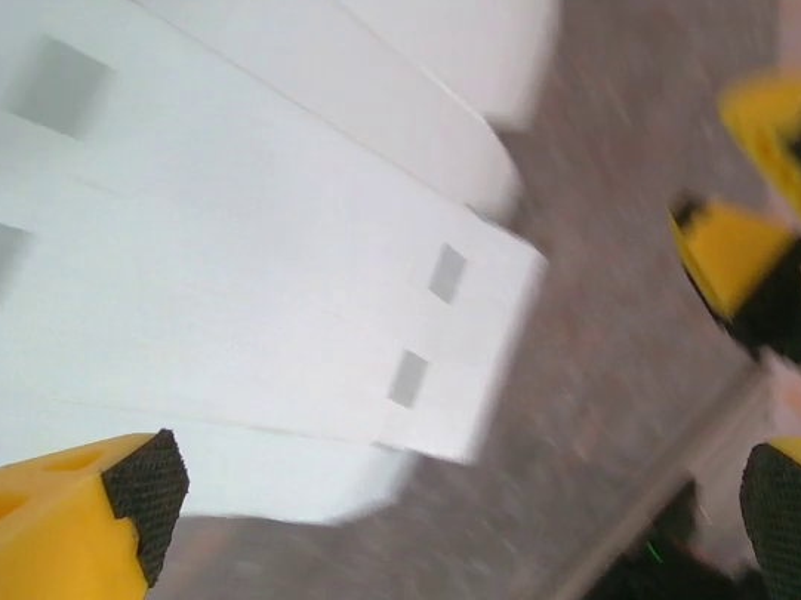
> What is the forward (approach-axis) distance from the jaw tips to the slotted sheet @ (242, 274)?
about 107 mm
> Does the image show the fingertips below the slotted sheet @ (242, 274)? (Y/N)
Y
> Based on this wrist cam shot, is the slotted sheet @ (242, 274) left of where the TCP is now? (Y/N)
Y
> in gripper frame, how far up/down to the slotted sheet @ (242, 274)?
down: 25 mm
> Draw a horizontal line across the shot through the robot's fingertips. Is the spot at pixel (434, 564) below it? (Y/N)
Y
